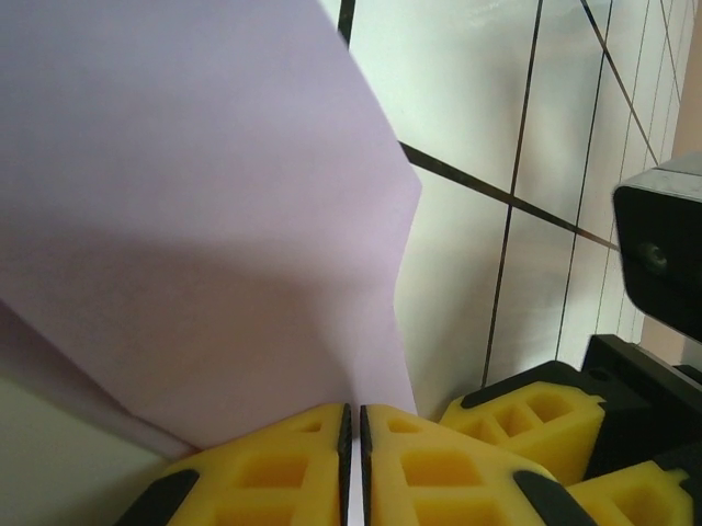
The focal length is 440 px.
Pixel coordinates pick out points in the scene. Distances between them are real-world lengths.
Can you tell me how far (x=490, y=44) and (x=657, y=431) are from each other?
0.126 metres

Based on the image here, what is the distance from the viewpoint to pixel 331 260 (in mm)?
89

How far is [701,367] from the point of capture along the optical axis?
135 millimetres

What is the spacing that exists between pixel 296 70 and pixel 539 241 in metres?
0.152

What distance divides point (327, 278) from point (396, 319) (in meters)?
0.032

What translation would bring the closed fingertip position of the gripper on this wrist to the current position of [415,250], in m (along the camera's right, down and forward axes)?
(0.016, -0.038, 0.023)

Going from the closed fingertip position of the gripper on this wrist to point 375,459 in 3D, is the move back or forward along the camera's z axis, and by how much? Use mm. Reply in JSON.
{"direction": "back", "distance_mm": 26}

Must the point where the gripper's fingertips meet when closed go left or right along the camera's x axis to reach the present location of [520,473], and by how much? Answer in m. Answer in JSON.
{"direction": "right", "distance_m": 0.024}

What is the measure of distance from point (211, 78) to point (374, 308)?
2.40 inches

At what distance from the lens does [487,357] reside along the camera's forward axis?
0.166 metres

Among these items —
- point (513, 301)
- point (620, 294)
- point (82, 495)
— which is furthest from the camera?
point (620, 294)

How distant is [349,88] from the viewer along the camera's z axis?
8.8cm

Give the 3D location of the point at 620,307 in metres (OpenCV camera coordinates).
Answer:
(0.249, 0.038, 0.394)

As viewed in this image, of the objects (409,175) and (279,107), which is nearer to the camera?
(279,107)

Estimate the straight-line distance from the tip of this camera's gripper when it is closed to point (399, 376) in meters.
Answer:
0.026

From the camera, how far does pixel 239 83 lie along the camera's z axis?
0.223 feet

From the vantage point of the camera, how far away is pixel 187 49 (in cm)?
6.1

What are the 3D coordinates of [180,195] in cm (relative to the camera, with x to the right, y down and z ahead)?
(-2.4, -1.0, 6.2)

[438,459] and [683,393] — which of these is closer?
[438,459]

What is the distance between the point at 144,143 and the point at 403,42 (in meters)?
0.069

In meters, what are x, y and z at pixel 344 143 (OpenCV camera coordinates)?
(-0.001, -0.025, 0.088)

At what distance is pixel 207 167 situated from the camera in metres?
0.065

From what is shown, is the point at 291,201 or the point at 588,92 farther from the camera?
the point at 588,92

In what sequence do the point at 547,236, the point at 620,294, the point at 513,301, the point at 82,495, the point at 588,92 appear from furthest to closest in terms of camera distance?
the point at 620,294 → the point at 588,92 → the point at 547,236 → the point at 513,301 → the point at 82,495

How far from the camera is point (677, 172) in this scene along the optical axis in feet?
0.358

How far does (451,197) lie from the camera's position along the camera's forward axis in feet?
0.419
